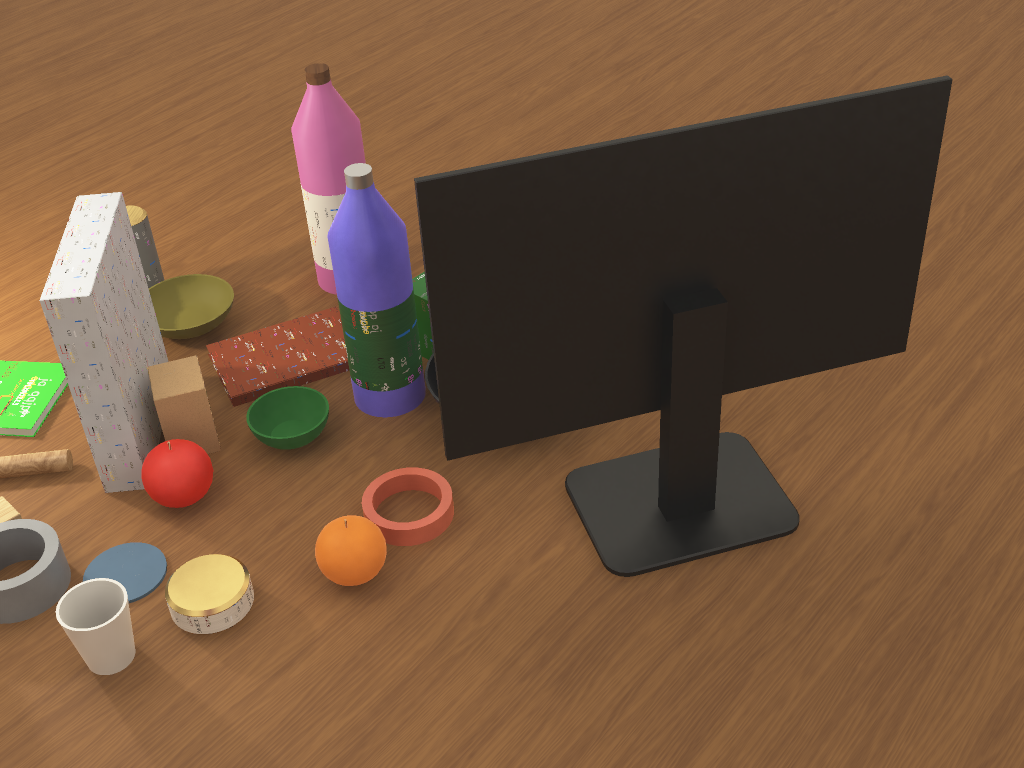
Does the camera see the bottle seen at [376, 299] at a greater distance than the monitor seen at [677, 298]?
Yes.

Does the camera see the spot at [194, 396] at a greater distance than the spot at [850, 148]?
Yes.

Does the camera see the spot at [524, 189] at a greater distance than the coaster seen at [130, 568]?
No.

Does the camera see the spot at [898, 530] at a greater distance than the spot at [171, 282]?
No.

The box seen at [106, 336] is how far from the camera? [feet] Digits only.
4.4

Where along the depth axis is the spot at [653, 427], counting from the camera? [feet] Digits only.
4.9

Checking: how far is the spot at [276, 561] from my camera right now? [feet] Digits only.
4.5

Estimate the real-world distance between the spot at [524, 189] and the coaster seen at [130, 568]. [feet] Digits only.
2.0

